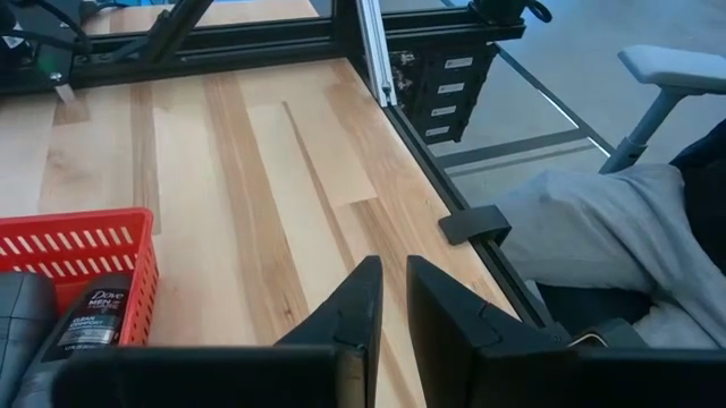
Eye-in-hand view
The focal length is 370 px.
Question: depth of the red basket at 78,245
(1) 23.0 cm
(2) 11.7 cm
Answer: (1)

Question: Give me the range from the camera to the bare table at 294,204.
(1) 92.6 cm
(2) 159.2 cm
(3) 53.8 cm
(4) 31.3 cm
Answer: (4)

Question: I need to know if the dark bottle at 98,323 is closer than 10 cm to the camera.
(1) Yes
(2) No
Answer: (2)

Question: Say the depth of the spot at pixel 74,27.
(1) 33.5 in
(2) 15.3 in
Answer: (2)

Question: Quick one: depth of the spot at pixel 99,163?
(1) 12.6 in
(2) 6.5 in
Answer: (1)

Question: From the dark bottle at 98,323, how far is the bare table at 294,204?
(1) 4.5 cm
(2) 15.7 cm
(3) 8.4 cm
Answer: (2)

